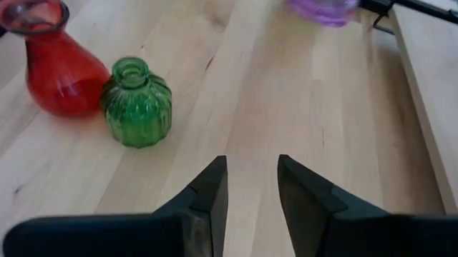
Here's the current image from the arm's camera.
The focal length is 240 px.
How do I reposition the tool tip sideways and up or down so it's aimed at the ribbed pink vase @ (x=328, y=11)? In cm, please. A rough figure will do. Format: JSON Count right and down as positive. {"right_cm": 8, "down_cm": -8}
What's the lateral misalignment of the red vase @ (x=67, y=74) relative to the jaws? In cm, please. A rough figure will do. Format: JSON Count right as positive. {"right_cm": -15}
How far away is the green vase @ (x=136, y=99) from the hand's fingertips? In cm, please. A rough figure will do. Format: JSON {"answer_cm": 13}
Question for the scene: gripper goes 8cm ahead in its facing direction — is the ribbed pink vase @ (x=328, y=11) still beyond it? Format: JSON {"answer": true}
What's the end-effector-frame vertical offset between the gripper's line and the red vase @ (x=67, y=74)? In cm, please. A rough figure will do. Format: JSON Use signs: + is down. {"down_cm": -3}
